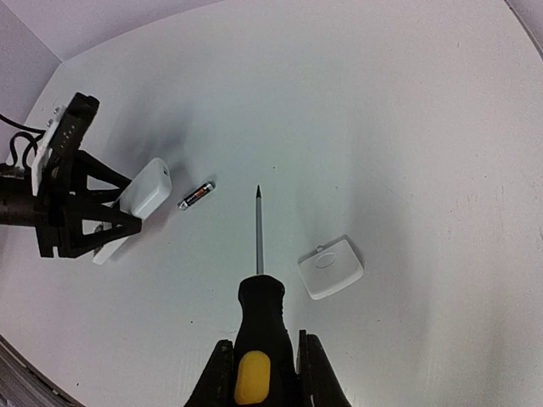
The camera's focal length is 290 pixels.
**Not the length, the width: how wide is the small white square cover? A rough figure will do.**
5 centimetres

**Based on this photo, what's the distance between the small white square cover @ (331, 268) and the remote control @ (146, 189)? A rough figure will do.**
19 centimetres

